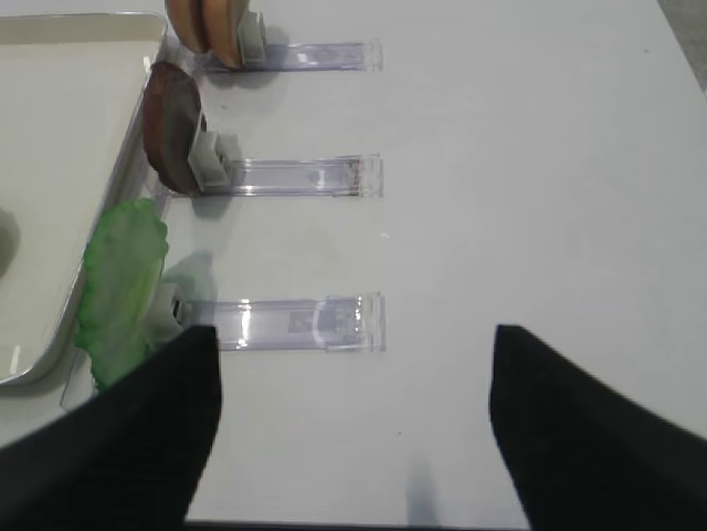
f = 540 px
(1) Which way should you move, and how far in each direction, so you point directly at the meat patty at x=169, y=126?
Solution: left: 12.1 centimeters and up: 1.1 centimeters
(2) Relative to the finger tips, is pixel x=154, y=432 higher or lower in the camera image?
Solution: lower
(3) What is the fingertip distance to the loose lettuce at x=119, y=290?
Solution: approx. 20.8 centimeters
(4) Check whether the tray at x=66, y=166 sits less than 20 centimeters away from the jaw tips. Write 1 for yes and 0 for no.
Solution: 0
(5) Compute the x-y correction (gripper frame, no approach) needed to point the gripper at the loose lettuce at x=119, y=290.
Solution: left: 12.5 centimeters and down: 5.9 centimeters
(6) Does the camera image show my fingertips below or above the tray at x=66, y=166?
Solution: below
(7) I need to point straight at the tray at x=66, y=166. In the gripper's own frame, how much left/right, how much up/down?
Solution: left: 23.1 centimeters and down: 3.2 centimeters
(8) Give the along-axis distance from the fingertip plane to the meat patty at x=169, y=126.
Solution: approx. 25.6 centimeters
